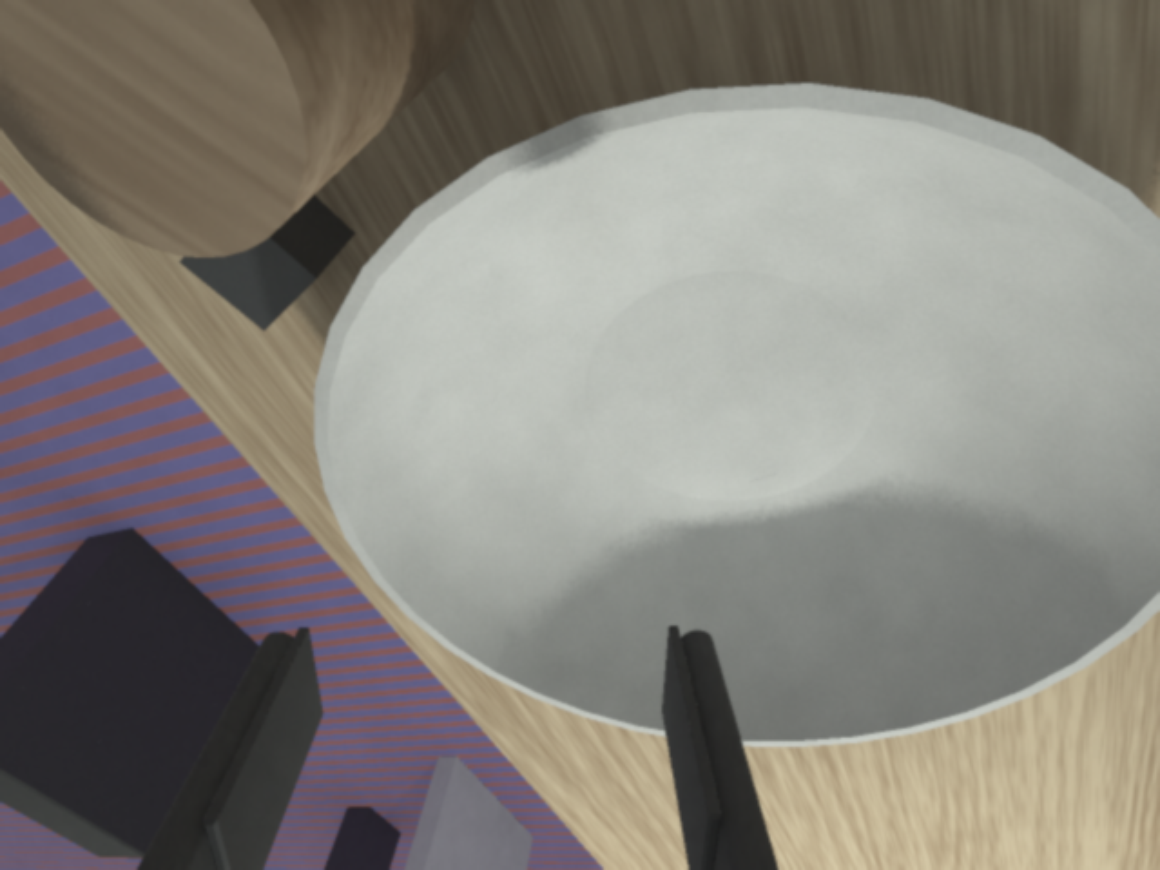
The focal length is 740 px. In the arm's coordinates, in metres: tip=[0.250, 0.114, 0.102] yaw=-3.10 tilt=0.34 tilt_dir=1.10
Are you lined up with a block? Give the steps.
Block: at (276, 263)
Spot straight below the gripper: (580, 343)
Error right in the image ≈ -0.064 m
Error up in the image ≈ 0.025 m
Image right, in the arm's axes = (cos(yaw), sin(yaw)) = (cos(-3.10), sin(-3.10)) = (-0.999, -0.042)
Image up, in the arm's axes = (-sin(yaw), cos(yaw)) = (0.042, -0.999)
Move = error right × image right + error up × image up = -0.064 × (-0.999, -0.042) + 0.025 × (0.042, -0.999) = (0.065, -0.022) m
New position = tip + move = (0.250, 0.114) + (0.065, -0.022) = (0.315, 0.092) m
Length of the move = √(0.065² + (-0.022)²) = 0.069 m
Lined up (within 0.02 m)? 0.069 ≥ 0.02, so no
